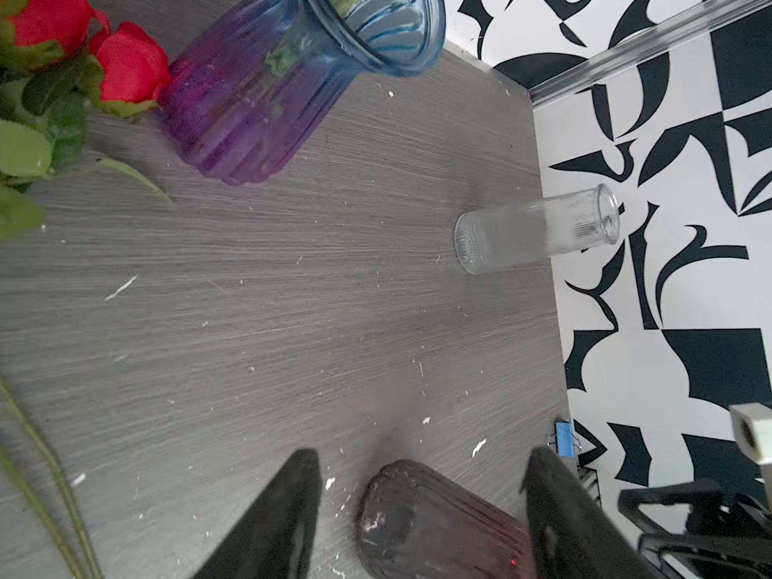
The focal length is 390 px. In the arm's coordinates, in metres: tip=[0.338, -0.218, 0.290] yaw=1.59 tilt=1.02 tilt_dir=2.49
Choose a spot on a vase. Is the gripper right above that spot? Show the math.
Vase: at (261, 75)
Going straight down, the gripper lands at: (149, 403)
Offset right in the image ≈ 0.002 m
Offset up in the image ≈ 0.184 m
Image right, in the arm's axes = (cos(yaw), sin(yaw)) = (cos(1.59), sin(1.59)) = (-0.019, 1.000)
Image up, in the arm's axes = (-sin(yaw), cos(yaw)) = (-1.000, -0.019)
Move = offset right × image right + offset up × image up = 0.002 × (-0.019, 1.000) + 0.184 × (-1.000, -0.019) = (-0.184, -0.001) m
Target = tip + move = (0.338, -0.218) + (-0.184, -0.001) = (0.154, -0.219) m
Distance to move = √((-0.184)² + (-0.001)²) = 0.184 m
Lined up (within 0.02 m)? 0.184 ≥ 0.02, so no
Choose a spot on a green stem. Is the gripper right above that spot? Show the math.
Green stem: at (3, 462)
Going straight down, the gripper lands at: (149, 403)
Offset right in the image ≈ -0.068 m
Offset up in the image ≈ -0.025 m
Image right, in the arm's axes = (cos(yaw), sin(yaw)) = (cos(1.59), sin(1.59)) = (-0.019, 1.000)
Image up, in the arm's axes = (-sin(yaw), cos(yaw)) = (-1.000, -0.019)
Move = offset right × image right + offset up × image up = -0.068 × (-0.019, 1.000) + (-0.025) × (-1.000, -0.019) = (0.026, -0.068) m
Target = tip + move = (0.338, -0.218) + (0.026, -0.068) = (0.364, -0.286) m
Distance to move = √(0.026² + (-0.068)²) = 0.073 m
Lined up (within 0.02 m)? 0.073 ≥ 0.02, so no
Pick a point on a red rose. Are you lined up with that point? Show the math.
Red rose: at (26, 6)
Going straight down, the gripper lands at: (149, 403)
Offset right in the image ≈ -0.104 m
Offset up in the image ≈ 0.209 m
Image right, in the arm's axes = (cos(yaw), sin(yaw)) = (cos(1.59), sin(1.59)) = (-0.019, 1.000)
Image up, in the arm's axes = (-sin(yaw), cos(yaw)) = (-1.000, -0.019)
Move = offset right × image right + offset up × image up = -0.104 × (-0.019, 1.000) + 0.209 × (-1.000, -0.019) = (-0.207, -0.108) m
Target = tip + move = (0.338, -0.218) + (-0.207, -0.108) = (0.131, -0.326) m
Distance to move = √((-0.207)² + (-0.108)²) = 0.233 m
Lined up (within 0.02 m)? 0.233 ≥ 0.02, so no
